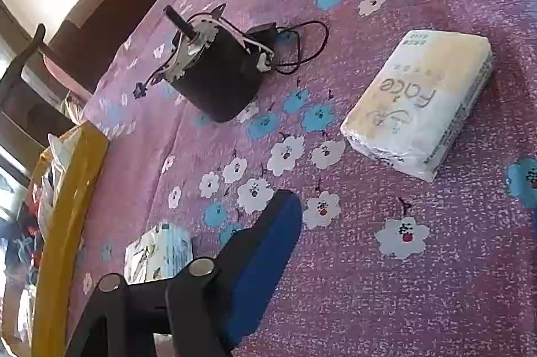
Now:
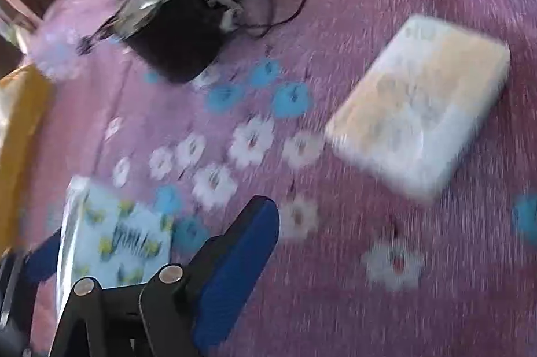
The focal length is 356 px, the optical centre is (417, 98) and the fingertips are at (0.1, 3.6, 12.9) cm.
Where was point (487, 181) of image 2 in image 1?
[483, 155]
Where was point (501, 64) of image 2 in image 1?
[482, 55]
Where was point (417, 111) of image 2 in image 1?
[411, 102]
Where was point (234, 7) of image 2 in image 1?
[267, 51]
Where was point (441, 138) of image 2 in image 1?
[432, 120]
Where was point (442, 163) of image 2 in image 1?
[434, 141]
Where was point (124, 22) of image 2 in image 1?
[173, 68]
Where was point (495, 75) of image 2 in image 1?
[476, 64]
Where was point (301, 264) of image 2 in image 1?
[324, 249]
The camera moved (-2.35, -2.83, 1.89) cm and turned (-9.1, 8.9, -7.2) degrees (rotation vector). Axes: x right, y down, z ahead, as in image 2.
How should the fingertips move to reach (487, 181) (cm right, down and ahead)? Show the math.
Same point in image 1: (483, 155)
Lens distortion: small
With the camera's turn undone = (483, 155) rotated by (9.1, -8.9, 7.2) degrees = (423, 102)
Disparity in y = 102 - 181 = -79 px
Pixels from centre = 102 - 98 = 4 px
Depth = (focal length * move down - pixels from centre * move ahead) / disparity = (356 * (-2.83) - 4 * 1.89) / (-79) = (-1007.48 - 7.56) / (-79) = -1015.04 / (-79) = 12.8 cm
Right of the camera = (x - centre x) * depth / focal length = (487 - 417) * 12.8 / 356 = 2.5 cm
Down from the camera = (y - centre y) * depth / focal length = (181 - 98) * 12.8 / 356 = 3.0 cm
From the fingertips = (right, down, depth) - fingertips = (2.5, 3.0, 12.8) - (0.1, 3.6, 12.9) = (2.4, -0.6, -0.1) cm
Between the fingers? maybe
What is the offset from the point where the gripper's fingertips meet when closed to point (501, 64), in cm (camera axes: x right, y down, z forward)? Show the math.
Same point in image 1: (482, 55)
Lens distortion: small
With the camera's turn undone = (482, 55) rotated by (9.1, -8.9, 7.2) degrees = (436, 3)
Disparity in x = 436 - 501 = -65 px
Pixels from centre = 436 - 417 = 19 px
Depth = (focal length * move right - pixels from centre * move ahead) / disparity = (356 * (-2.35) - 19 * 1.89) / (-65) = (-836.6 - 35.91) / (-65) = -872.51 / (-65) = 13.4 cm
Right of the camera = (x - centre x) * depth / focal length = (501 - 417) * 13.4 / 356 = 3.2 cm
Down from the camera = (y - centre y) * depth / focal length = (64 - 98) * 13.4 / 356 = -1.3 cm
From the fingertips = (right, down, depth) - fingertips = (3.2, -1.3, 13.4) - (0.1, 3.6, 12.9) = (3.1, -4.9, 0.5) cm
Between the fingers? no
